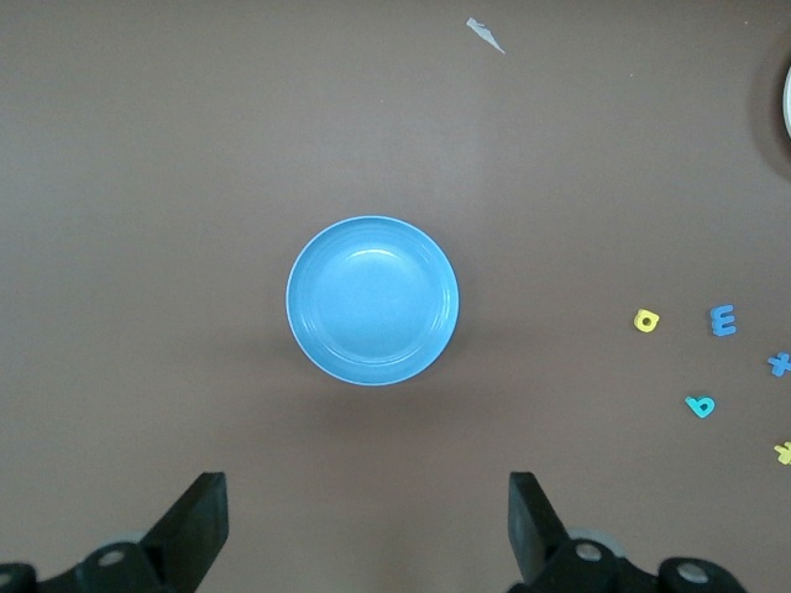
What distance is the blue plate located at (372, 293) from the camera at? Answer: Approximately 56.9 centimeters.
What's the vertical misalignment between the gripper heading and the blue plate located at (372, 293), seen in the wrist cam? Answer: 3.7 centimeters up.
